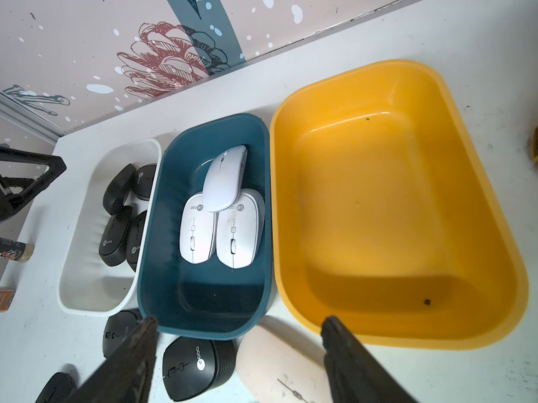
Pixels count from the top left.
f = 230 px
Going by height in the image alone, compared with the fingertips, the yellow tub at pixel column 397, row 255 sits higher.
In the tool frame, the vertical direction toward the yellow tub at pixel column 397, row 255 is down.
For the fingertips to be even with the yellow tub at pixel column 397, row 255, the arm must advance 0.118 m.
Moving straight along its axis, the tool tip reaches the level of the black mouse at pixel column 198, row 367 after 0.078 m.
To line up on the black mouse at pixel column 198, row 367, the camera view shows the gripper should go down.
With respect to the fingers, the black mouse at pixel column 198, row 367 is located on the left.
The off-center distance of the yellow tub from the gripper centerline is 0.157 m right.
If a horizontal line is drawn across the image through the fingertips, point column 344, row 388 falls below it.
